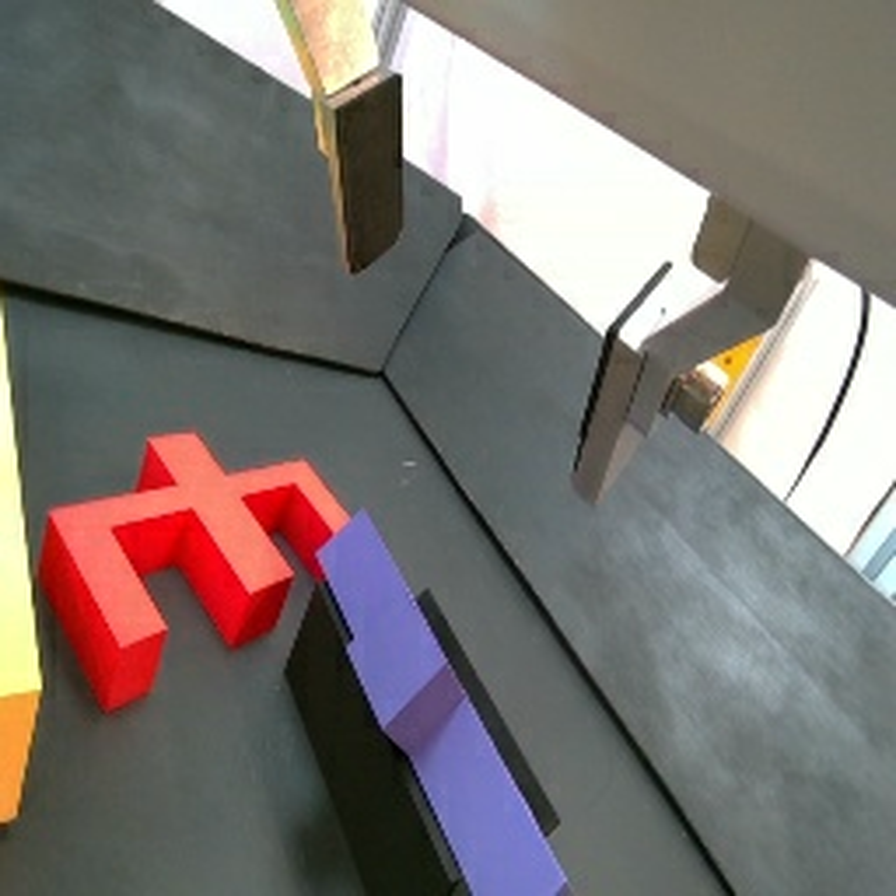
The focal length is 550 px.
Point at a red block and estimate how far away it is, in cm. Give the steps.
Pixel: (187, 516)
Endpoints: (58, 613), (316, 480)
Span in pixels = sqrt((316 - 58)^2 + (613 - 480)^2) = 290 px
Real span ≈ 15.3 cm
Distance = focal length * real span / span in pixels = 550 * 15.3 / 290 = 29.0 cm
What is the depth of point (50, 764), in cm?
20.6
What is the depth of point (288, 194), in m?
0.535
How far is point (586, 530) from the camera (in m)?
0.473
